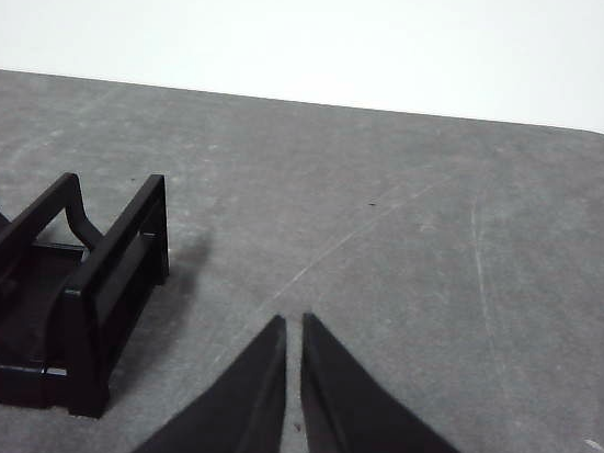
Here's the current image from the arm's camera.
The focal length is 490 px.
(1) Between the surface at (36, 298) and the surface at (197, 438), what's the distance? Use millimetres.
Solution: 276
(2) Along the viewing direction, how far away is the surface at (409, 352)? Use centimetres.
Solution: 30.7
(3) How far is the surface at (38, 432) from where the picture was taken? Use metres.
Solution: 0.237
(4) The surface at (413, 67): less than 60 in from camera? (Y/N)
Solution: Y
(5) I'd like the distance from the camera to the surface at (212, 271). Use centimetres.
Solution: 35.4
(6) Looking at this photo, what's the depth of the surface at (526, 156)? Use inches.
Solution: 24.1
